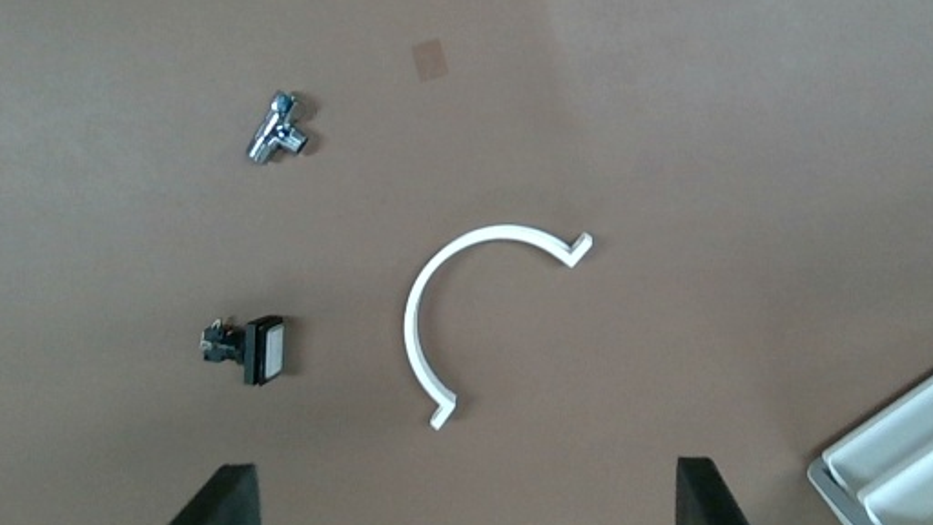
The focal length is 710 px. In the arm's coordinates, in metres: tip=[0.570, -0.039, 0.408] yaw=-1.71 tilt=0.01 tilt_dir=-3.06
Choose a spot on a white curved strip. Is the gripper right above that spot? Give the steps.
White curved strip: at (536, 237)
Going straight down, the gripper lands at: (503, 238)
Offset right in the picture: about 0.026 m
Offset up in the picture: about 0.001 m
Picture right, in the arm's axes = (cos(yaw), sin(yaw)) = (cos(-1.71), sin(-1.71)) = (-0.139, -0.990)
Picture up, in the arm's axes = (-sin(yaw), cos(yaw)) = (0.990, -0.139)
Move = offset right * picture right + offset up * picture up = 0.026 * (-0.139, -0.990) + 0.001 * (0.990, -0.139) = (-0.003, -0.026) m
Goal = tip + move = (0.570, -0.039) + (-0.003, -0.026) = (0.567, -0.065) m
Length of the move = sqrt((-0.003)^2 + (-0.026)^2) = 0.026 m
Lined up (within 0.02 m)? 0.026 >= 0.02, so no
